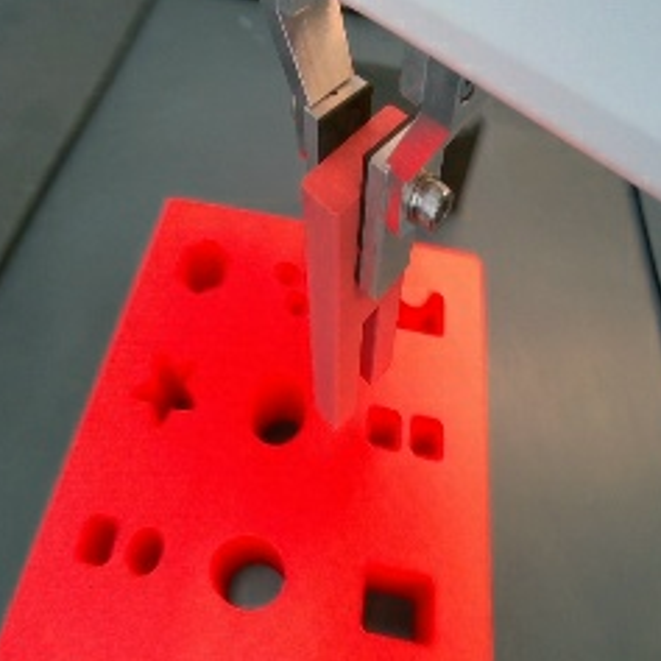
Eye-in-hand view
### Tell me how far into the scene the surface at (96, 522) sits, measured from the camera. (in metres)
0.227 m

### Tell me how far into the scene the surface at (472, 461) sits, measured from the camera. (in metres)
0.246 m

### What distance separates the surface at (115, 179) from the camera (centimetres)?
39.7 cm

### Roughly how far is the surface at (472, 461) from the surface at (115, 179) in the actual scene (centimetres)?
35.3 cm

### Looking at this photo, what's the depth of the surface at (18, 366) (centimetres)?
31.3 cm

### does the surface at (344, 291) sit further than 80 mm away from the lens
yes

